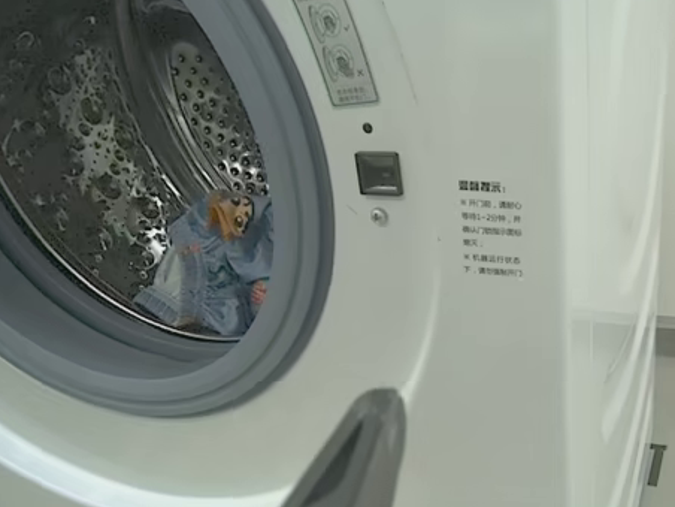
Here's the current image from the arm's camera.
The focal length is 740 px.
Does the surface at <229, 482> appear closer to the camera than the white washing machine near <520, 435> in this picture?
No.
Where along the depth axis is the surface at <51, 371>, counting from the camera, in inches? Number only.
20.9
what depth is the surface at <318, 124> at
Answer in inches. Number only.
14.8
Estimate how far from the lens the surface at <442, 75> is. Answer in inches. Number only.
12.5
Depth ordering question: the surface at <529, 462> in front of the surface at <208, 311> relative to the camera?
Yes.
